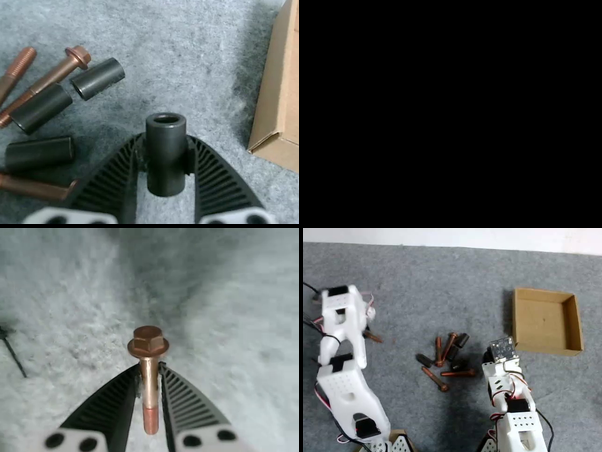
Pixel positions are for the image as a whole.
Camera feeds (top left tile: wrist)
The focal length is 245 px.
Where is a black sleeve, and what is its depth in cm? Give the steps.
Location: (164, 156)
Opposite edges: (164, 196), (167, 113)
Apparent span = √((167 − 164)² + (196 − 113)²) = 83 px
Actual span ≈ 4.0 cm
Distance from the camera = focal length × actual span / apparent span = 245 × 4.0 / 83 = 11.8 cm
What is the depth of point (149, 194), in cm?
15.1
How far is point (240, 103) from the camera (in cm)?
19.6
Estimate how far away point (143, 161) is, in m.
0.113
